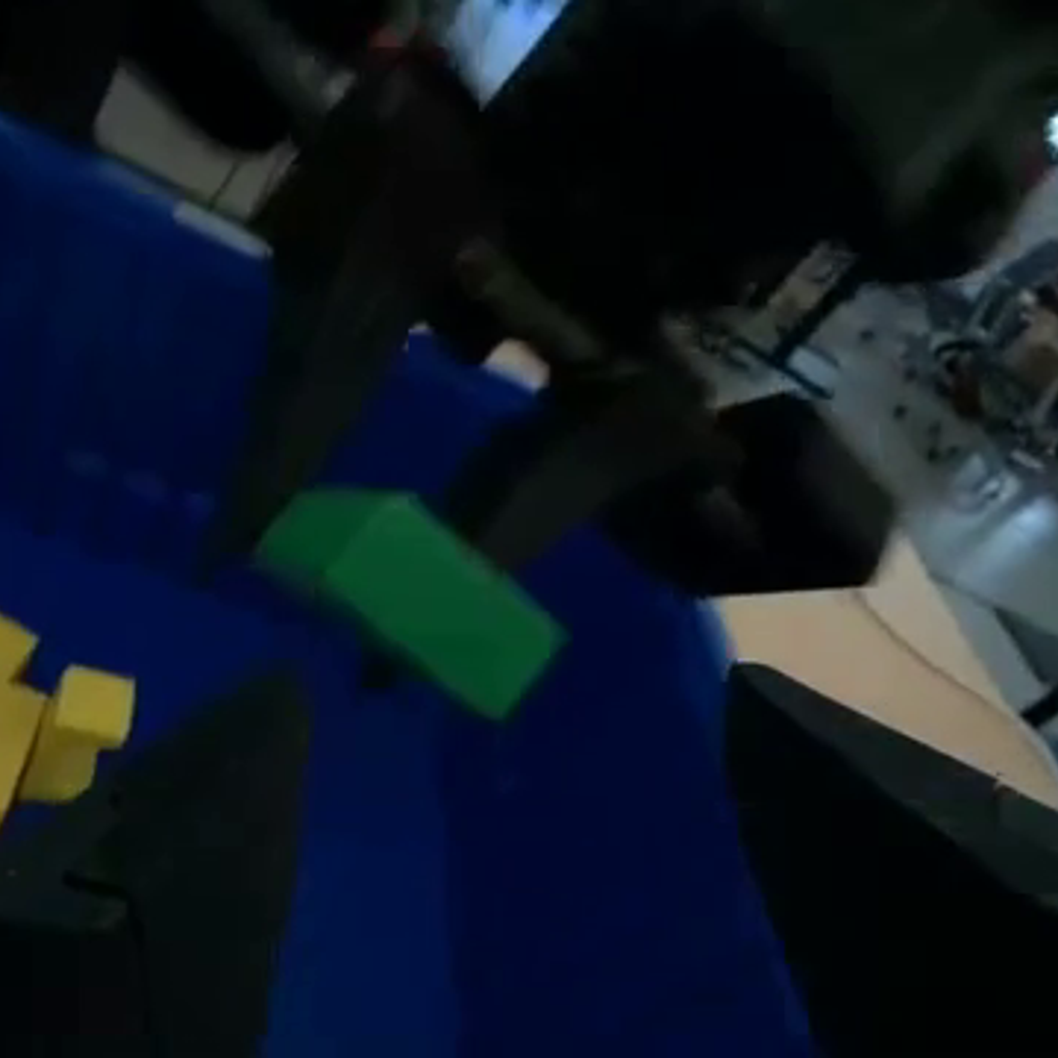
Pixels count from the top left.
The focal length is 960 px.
The green block lies at roughly 125 millimeters from the camera.
In reality, the green block is 17 millimeters wide.
